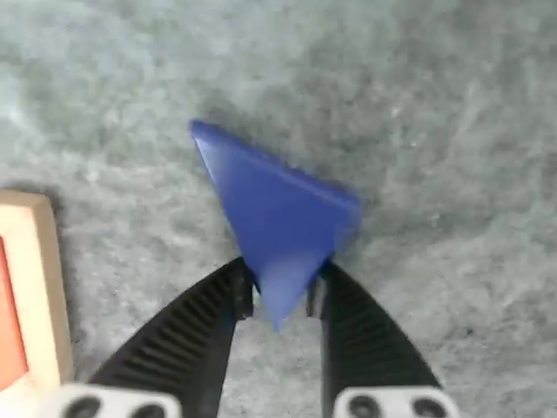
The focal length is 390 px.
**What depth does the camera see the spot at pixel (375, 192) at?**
10.4 cm

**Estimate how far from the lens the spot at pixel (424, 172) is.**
10.1 cm

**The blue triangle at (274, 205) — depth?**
10.1 cm

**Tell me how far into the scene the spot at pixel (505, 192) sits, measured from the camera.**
10.1 cm

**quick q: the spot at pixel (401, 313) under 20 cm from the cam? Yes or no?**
yes

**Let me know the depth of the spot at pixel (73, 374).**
14.2 cm

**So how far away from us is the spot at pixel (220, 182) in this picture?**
10.0 cm

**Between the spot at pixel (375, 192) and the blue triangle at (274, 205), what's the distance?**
2.7 cm

